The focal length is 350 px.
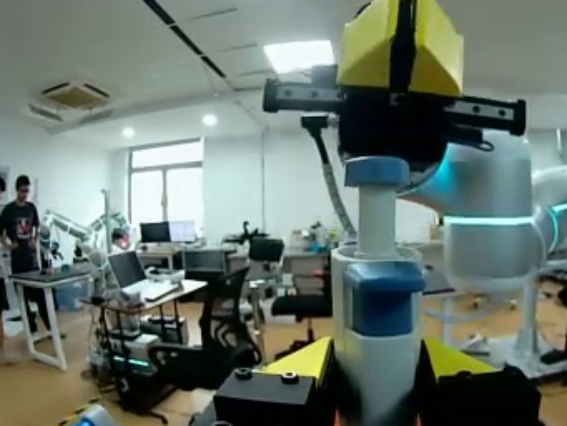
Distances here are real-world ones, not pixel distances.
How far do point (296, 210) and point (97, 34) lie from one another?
142.92 inches

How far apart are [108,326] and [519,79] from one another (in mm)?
4892

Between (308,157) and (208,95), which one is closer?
(208,95)

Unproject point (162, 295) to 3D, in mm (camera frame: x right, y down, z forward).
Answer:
(-762, 490, 2040)

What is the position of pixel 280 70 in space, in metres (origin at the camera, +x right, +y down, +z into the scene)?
(-0.085, -1.404, 3.333)

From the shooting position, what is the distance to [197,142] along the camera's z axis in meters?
5.667

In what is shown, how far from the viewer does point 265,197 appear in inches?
208.89

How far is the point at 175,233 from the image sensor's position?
5.736 metres

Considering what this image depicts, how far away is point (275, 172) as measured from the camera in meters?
5.276

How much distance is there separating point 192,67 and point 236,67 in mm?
458

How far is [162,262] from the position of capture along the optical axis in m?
5.425

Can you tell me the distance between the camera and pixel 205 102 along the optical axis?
402.9 centimetres

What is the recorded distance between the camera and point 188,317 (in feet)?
13.356

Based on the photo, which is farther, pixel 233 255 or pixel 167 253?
pixel 167 253

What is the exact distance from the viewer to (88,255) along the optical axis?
2.437m

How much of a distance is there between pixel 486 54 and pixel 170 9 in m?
2.809

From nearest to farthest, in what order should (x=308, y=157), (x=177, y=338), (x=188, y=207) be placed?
1. (x=177, y=338)
2. (x=308, y=157)
3. (x=188, y=207)

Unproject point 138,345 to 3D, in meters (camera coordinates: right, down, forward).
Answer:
(-1.121, 0.948, 2.343)

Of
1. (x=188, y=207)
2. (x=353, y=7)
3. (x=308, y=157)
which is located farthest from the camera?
(x=188, y=207)

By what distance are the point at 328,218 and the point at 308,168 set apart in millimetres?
788

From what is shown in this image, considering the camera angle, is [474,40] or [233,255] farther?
[233,255]

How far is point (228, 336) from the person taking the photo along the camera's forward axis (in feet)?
6.136

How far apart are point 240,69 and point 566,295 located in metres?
4.369
